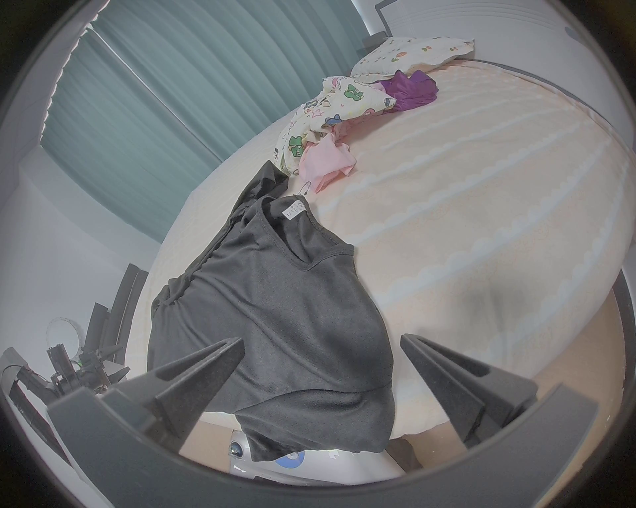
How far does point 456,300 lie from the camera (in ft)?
0.37

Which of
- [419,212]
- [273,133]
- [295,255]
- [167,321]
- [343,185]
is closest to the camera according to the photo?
[419,212]

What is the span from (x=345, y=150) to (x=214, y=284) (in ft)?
1.09

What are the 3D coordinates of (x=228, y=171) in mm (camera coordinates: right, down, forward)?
(-464, -431, 771)

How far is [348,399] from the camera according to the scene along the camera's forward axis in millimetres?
106

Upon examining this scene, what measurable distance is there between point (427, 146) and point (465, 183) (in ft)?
0.34

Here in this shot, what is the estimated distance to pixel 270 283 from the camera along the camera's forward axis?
0.22 m

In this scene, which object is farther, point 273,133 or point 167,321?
point 273,133

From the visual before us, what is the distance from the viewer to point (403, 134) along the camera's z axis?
25.0cm

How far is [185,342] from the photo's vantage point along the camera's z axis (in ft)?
0.82

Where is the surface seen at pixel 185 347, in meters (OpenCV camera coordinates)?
(-0.248, 0.173, 0.245)

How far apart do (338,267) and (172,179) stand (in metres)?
2.13

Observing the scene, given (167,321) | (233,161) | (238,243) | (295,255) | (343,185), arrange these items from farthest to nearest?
(233,161)
(167,321)
(238,243)
(343,185)
(295,255)

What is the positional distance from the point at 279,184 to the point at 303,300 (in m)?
0.24

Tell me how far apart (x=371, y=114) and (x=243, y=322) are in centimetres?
50.3

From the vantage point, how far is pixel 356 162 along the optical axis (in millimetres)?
261

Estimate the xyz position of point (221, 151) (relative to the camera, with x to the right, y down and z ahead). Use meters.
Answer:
(-0.909, -0.971, 1.322)

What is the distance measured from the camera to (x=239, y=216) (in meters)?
0.34

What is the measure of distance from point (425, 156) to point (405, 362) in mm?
256

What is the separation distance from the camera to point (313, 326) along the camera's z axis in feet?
0.51

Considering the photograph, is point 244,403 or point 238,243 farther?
point 238,243

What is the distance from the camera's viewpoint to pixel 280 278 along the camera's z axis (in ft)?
0.70

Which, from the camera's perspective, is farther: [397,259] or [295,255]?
[295,255]
